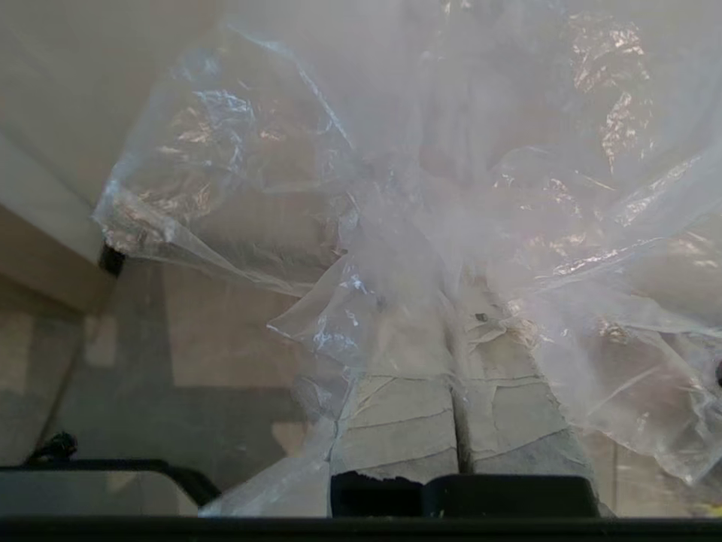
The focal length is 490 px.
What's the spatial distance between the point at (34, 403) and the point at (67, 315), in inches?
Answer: ~5.4 inches
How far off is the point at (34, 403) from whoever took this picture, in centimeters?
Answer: ~74.8 centimeters
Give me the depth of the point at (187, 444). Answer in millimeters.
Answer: ~709 millimeters
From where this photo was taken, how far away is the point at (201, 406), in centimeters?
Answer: ~72.8 centimeters
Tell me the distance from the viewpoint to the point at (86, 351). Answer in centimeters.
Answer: ~77.3 centimeters
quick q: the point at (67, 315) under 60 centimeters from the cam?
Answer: no
